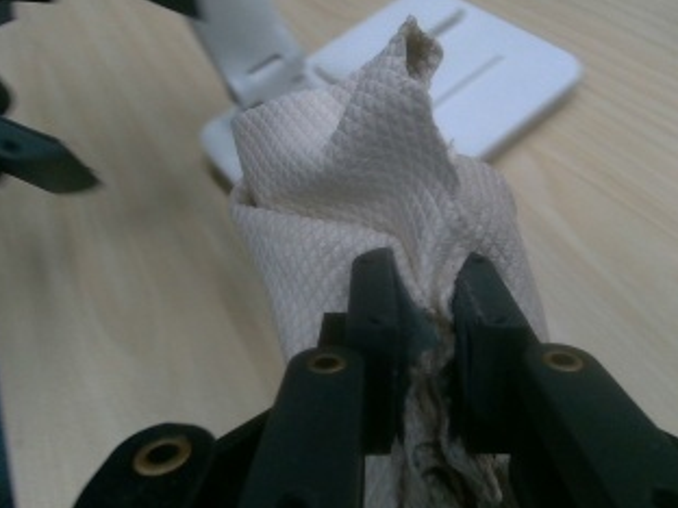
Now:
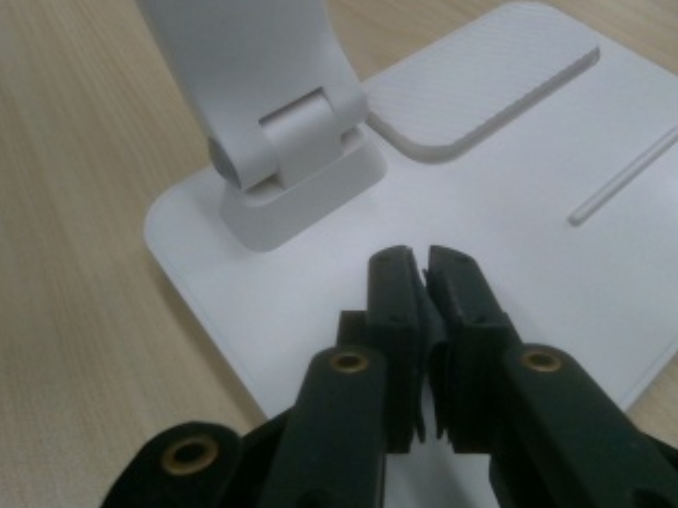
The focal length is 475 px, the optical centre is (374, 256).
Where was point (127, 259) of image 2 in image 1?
[192, 163]
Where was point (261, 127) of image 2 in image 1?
[250, 74]
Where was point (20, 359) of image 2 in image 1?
[144, 213]
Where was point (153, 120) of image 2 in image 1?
[201, 91]
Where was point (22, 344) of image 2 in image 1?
[144, 206]
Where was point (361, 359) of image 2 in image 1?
on the gripper
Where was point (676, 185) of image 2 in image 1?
[490, 87]
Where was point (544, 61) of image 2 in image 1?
[423, 25]
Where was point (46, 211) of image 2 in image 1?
[148, 145]
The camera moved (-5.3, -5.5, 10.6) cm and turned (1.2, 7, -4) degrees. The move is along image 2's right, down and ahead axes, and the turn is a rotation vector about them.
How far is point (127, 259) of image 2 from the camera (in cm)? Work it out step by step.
Match in image 1: (192, 163)
Lens distortion: small
With the camera's turn undone = (192, 163) rotated by (-1.2, -7, 4) degrees = (130, 153)
Shift in y = 153 − 259 = -106 px
Pixels from centre = 153 − 256 = -103 px
Depth = (focal length × move down − pixels from centre × move ahead) ÷ shift = (475 × (-5.5) − (-103) × 10.6) ÷ (-106) = (-2612.5 − (-1091.8)) ÷ (-106) = -1520.7 ÷ (-106) = 14.3 cm
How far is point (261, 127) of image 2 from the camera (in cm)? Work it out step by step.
Match in image 1: (250, 74)
Lens distortion: small
With the camera's turn undone = (250, 74) rotated by (-1.2, -7, 4) degrees = (200, 68)
Shift in x = 200 − 261 = -61 px
Pixels from centre = 200 − 374 = -174 px
Depth = (focal length × move right − pixels from centre × move ahead) ÷ shift = (475 × (-5.3) − (-174) × 10.6) ÷ (-61) = (-2517.5 − (-1844.4)) ÷ (-61) = -673.1 ÷ (-61) = 11.0 cm
